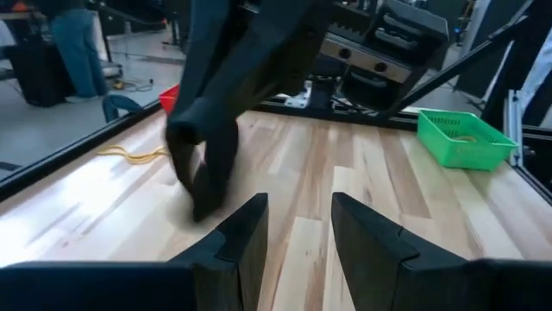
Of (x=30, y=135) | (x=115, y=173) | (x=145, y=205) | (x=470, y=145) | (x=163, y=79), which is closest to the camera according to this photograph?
(x=145, y=205)

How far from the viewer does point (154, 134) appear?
1.760ft

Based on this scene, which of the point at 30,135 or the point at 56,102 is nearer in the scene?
the point at 30,135

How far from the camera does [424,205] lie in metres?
0.391

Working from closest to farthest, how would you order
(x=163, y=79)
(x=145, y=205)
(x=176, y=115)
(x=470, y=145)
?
(x=176, y=115), (x=145, y=205), (x=470, y=145), (x=163, y=79)

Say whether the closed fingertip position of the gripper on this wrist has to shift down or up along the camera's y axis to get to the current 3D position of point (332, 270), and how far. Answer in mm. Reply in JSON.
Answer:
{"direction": "down", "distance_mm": 97}

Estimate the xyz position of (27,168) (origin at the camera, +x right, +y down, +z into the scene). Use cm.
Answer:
(-34.9, 1.5, 38.4)

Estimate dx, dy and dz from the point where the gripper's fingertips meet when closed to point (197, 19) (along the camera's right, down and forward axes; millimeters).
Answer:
(-42, -75, 2)

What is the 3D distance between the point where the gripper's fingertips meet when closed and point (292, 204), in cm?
27.1

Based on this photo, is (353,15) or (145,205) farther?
(145,205)

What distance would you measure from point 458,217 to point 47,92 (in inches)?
145.43

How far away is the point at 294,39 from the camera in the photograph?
0.400ft

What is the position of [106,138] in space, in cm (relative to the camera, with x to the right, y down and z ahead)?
(-30.9, -3.5, 50.1)

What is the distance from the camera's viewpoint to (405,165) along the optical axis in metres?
0.486

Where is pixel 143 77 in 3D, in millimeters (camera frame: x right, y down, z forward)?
(-1941, -1163, 4018)

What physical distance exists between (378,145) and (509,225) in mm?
242

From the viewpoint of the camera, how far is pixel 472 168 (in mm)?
485

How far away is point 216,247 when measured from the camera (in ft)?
0.209

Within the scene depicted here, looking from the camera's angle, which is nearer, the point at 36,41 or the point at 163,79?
the point at 36,41

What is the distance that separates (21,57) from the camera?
2689 mm

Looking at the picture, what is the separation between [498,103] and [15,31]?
3.987 meters

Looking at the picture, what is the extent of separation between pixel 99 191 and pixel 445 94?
164.93 inches

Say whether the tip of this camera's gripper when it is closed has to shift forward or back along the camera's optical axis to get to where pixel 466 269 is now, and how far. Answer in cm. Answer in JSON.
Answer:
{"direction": "back", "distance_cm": 6.8}

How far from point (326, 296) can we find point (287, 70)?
21.6 centimetres

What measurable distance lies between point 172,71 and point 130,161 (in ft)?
14.536

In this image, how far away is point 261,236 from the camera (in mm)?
85

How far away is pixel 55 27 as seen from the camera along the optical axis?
281.4 centimetres
